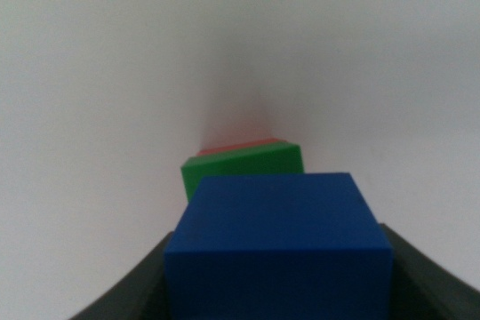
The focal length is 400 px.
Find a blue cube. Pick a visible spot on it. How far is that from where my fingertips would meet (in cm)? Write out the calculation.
Where the fingertips would meet: pixel (273, 265), depth ≈ 11.9 cm
Blue cube: pixel (279, 252), depth ≈ 9.4 cm
Forward = object depth - fingertip depth = 9.4 - 11.9 = -2.5 cm
Right of the fingertips ≈ 0.1 cm
Down from the fingertips ≈ -1.0 cm
Total distance = sqrt(forward^2 + right^2 + down^2) = sqrt((-2.5)^2 + 0.1^2 + (-1.0)^2) = 2.7 cm
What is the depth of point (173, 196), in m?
0.257
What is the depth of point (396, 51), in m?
0.267
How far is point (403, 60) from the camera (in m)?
0.267
